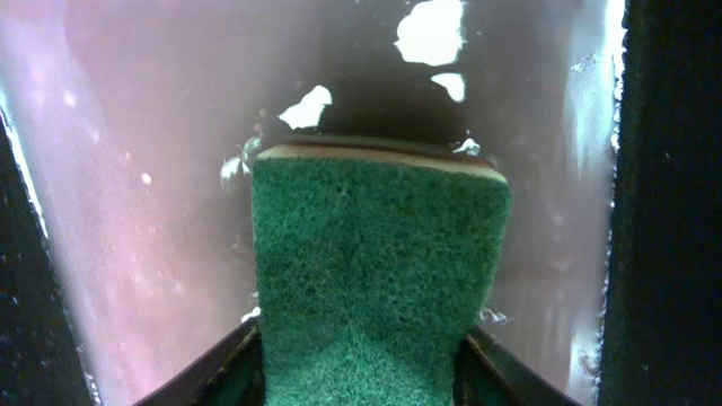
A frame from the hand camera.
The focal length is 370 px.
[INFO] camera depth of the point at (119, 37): 9.9 centimeters
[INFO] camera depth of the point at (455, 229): 7.3 centimeters
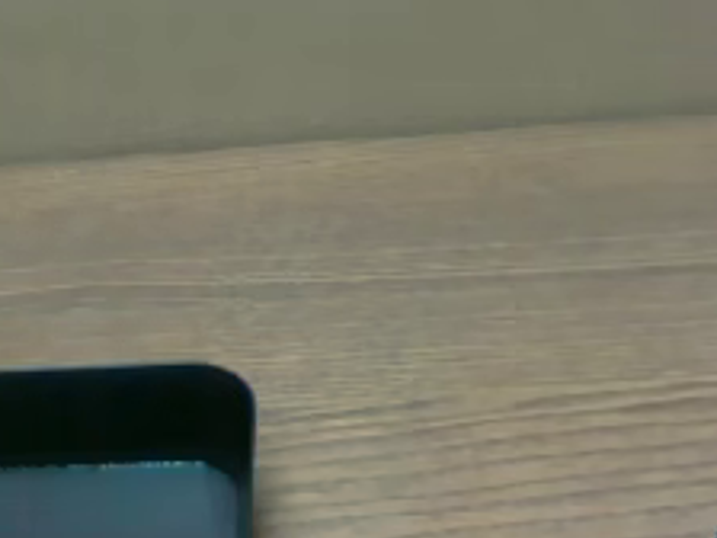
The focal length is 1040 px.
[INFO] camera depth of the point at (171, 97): 61.3 centimeters
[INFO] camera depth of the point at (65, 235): 53.4 centimeters
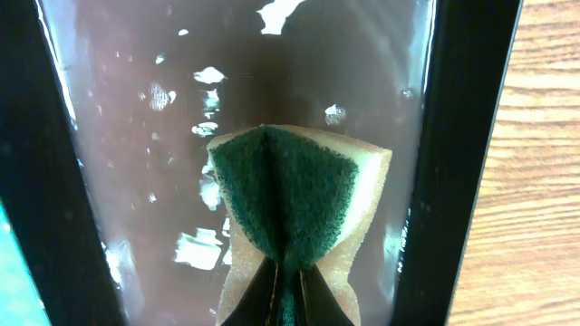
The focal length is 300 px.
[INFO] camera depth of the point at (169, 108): 13.8 centimeters
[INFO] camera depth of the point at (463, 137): 12.6 centimeters
